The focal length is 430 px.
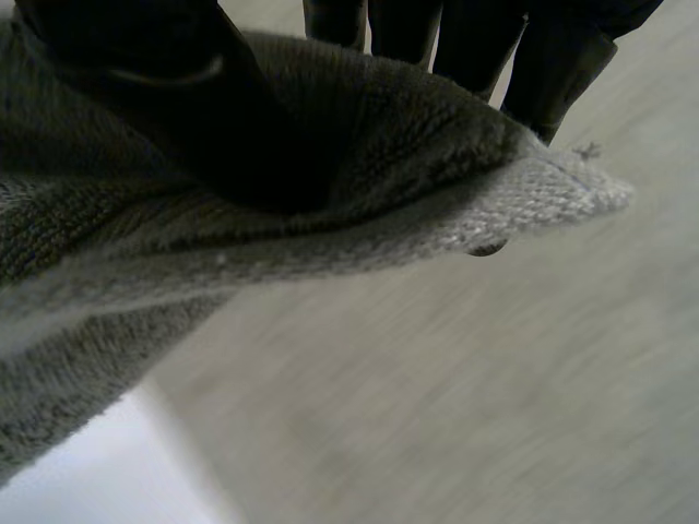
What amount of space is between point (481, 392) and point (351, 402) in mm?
162

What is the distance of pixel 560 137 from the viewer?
550 millimetres

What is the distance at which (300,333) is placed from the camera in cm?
56.3

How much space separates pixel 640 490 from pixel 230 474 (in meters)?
0.49

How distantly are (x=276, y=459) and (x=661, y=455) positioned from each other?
0.46 m

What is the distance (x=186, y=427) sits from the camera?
0.57 metres

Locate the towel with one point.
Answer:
(329,229)

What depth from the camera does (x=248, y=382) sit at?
565 mm

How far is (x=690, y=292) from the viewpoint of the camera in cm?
50.9

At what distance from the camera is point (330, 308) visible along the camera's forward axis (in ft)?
1.84

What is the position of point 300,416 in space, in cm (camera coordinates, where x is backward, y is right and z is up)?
(-55.2, -5.7, -20.3)

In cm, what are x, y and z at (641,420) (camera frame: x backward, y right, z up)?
(-50.2, 34.9, -19.2)

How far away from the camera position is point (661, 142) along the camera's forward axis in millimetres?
531

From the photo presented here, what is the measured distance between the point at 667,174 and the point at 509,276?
0.23m

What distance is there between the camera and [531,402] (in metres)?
0.52
